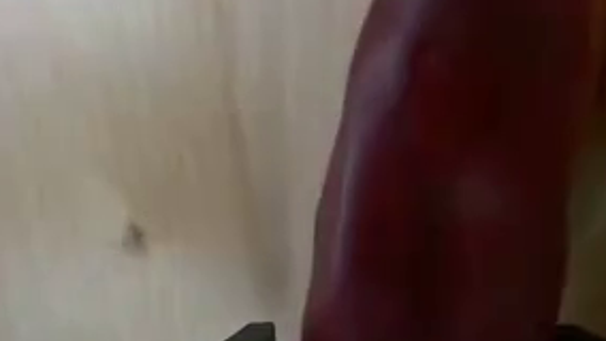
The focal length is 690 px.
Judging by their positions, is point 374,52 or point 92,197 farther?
point 92,197

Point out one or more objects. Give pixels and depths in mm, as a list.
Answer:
- dark red pepper (440, 248): 81 mm

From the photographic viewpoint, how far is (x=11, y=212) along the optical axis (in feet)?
0.35

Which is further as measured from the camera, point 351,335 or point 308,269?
point 308,269

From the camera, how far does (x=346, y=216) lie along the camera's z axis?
0.08 meters

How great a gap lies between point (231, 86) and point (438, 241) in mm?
40

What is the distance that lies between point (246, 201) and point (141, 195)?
0.053ft

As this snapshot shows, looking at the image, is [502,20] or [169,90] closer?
[502,20]

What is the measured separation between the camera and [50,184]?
107mm

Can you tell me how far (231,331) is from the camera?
11.8 centimetres

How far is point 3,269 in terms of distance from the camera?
0.11m

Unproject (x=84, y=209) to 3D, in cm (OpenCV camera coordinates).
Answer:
(-3.4, 0.6, 10.8)

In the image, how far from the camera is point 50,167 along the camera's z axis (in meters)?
0.11

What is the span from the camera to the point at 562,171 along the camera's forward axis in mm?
81

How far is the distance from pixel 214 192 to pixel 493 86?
1.94 inches

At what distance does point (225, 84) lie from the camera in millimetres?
102

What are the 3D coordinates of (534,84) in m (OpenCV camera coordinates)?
(0.025, -0.009, 0.076)
